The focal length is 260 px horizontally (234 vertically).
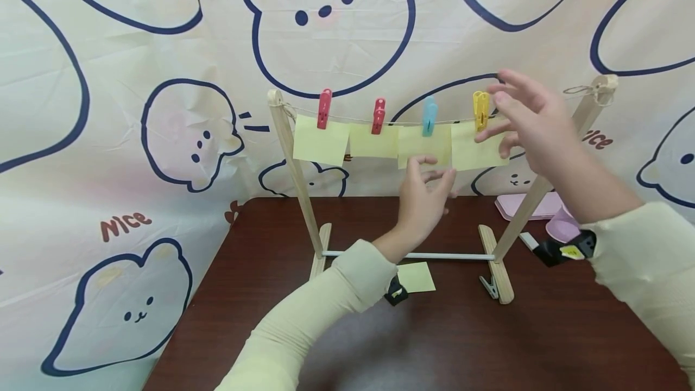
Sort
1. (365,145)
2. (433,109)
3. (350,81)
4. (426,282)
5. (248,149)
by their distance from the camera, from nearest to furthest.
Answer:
(433,109) < (365,145) < (350,81) < (426,282) < (248,149)

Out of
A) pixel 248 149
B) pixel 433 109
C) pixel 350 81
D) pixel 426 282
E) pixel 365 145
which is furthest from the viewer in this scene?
pixel 248 149

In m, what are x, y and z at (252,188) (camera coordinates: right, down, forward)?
(-0.309, -0.026, 0.790)

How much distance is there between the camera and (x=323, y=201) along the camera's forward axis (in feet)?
2.778

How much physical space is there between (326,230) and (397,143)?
408mm

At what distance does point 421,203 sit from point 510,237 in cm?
32.4

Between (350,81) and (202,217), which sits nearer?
(350,81)

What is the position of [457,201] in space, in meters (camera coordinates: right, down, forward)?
(0.328, 0.021, 0.822)

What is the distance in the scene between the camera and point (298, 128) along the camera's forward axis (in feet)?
1.190

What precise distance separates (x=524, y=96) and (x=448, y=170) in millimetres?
123

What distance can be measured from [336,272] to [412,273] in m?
0.350

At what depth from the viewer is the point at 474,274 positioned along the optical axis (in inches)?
23.62

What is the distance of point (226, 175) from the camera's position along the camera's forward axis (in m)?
0.678

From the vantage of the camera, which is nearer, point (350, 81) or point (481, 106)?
point (481, 106)

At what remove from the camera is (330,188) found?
801mm

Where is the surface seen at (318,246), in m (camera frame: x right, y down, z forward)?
(-0.084, 0.132, 0.609)

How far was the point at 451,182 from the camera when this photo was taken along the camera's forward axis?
1.139ft

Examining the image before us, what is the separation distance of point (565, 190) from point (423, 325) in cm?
40.1

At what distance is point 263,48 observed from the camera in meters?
0.462

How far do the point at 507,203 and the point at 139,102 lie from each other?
867 millimetres

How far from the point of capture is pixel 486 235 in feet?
2.184

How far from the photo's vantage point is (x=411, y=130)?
0.361 metres

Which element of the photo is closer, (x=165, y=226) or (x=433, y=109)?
(x=433, y=109)
